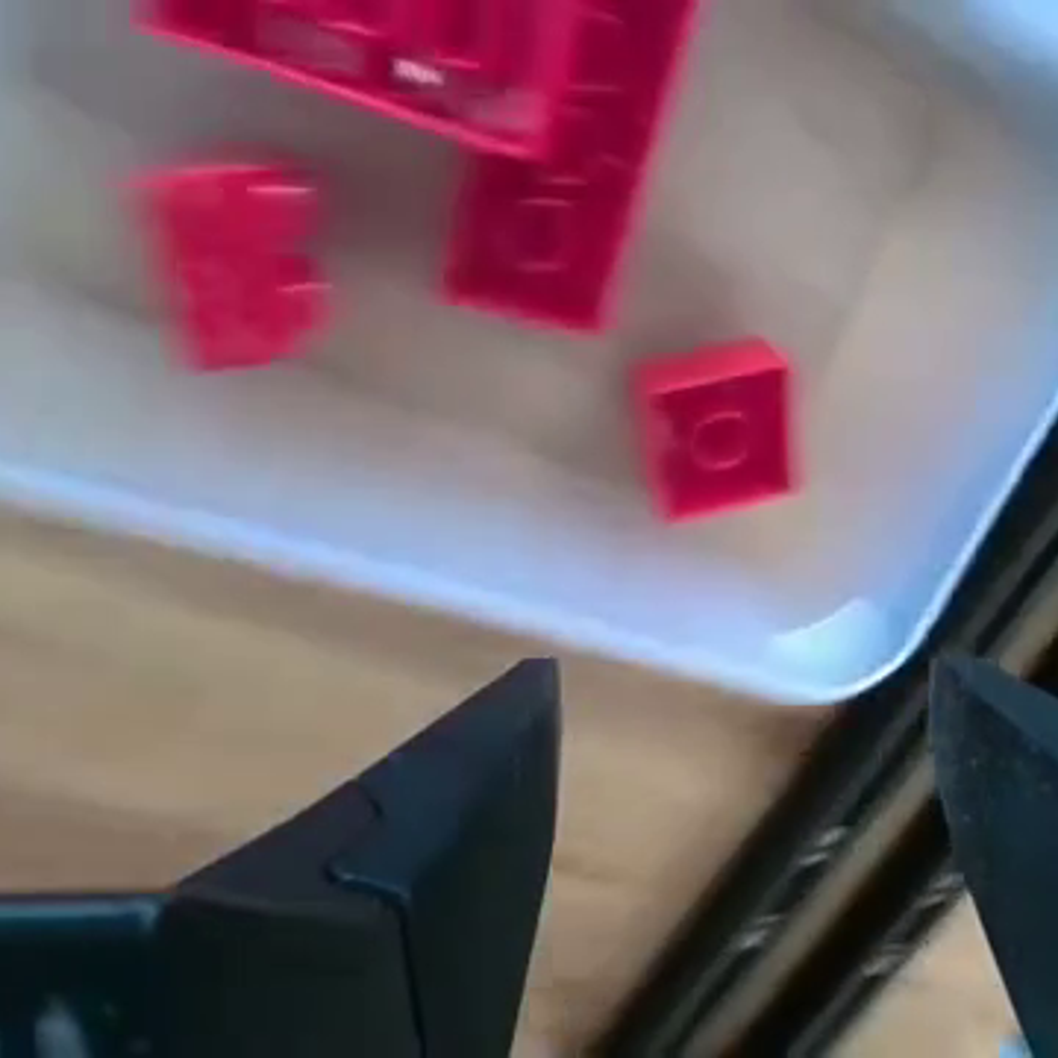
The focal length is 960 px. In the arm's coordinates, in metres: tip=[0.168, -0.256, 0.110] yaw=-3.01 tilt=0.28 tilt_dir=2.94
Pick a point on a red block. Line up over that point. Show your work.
Red block: at (715, 392)
Going straight down, the gripper lands at: (568, 379)
Gap right in the picture ≈ 0.028 m
Gap up in the picture ≈ 0.002 m
Picture right, in the arm's axes = (cos(yaw), sin(yaw)) = (cos(-3.01), sin(-3.01)) = (-0.991, -0.131)
Picture up, in the arm's axes = (-sin(yaw), cos(yaw)) = (0.131, -0.991)
Move = gap right × picture right + gap up × picture up = 0.028 × (-0.991, -0.131) + 0.002 × (0.131, -0.991) = (-0.027, -0.006) m
Goal = tip + move = (0.168, -0.256) + (-0.027, -0.006) = (0.141, -0.262) m
Distance to move = √((-0.027)² + (-0.006)²) = 0.028 m
Lined up before the move (within 0.02 m)? 0.028 ≥ 0.02, so no
